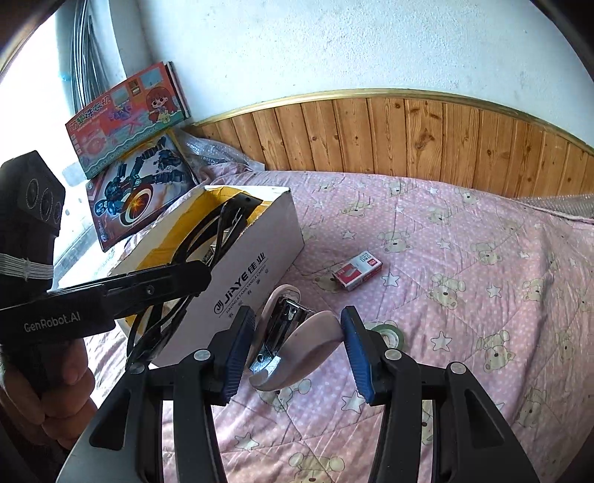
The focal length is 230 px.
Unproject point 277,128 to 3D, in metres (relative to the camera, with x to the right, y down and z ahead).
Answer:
(-0.058, -0.369, 0.615)

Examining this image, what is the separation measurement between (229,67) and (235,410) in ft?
2.727

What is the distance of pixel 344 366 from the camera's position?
0.245 meters

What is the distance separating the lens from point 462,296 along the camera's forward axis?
0.865ft

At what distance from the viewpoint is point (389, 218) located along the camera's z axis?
1.383 feet

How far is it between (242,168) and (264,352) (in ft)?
2.432

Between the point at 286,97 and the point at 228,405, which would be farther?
the point at 286,97

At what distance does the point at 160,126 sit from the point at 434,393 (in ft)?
3.299

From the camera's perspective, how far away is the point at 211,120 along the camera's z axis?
2.287ft

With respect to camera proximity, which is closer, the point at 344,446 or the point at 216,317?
the point at 344,446

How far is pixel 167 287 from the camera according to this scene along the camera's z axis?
0.347 ft

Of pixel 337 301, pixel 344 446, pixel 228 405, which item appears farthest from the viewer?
pixel 337 301

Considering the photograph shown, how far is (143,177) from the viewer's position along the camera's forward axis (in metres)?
0.656

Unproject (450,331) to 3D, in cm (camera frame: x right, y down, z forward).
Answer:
(19.9, 10.3, 23.3)

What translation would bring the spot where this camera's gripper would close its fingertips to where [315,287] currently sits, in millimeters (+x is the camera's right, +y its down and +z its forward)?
(27, 18, 216)

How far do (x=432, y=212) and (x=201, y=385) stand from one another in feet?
1.586

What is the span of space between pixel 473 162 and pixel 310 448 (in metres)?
0.626

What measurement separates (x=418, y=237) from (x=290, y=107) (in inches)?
18.74

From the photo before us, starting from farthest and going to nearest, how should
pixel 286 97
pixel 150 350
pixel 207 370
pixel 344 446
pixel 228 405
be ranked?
1. pixel 286 97
2. pixel 228 405
3. pixel 344 446
4. pixel 150 350
5. pixel 207 370

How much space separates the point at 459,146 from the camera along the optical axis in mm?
392

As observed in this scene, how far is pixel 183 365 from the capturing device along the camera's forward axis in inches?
2.69

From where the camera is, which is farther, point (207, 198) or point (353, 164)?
point (353, 164)

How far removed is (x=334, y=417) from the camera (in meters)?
0.202

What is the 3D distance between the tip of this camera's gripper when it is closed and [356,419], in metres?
0.172

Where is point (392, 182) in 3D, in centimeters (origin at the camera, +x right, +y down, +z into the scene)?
(23.6, -16.9, 50.8)

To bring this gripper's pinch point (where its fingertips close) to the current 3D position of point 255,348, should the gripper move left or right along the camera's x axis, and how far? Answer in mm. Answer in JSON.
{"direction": "left", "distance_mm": 25}

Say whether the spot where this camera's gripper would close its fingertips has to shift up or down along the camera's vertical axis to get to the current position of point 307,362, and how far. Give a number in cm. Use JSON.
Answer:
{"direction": "down", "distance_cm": 1.9}
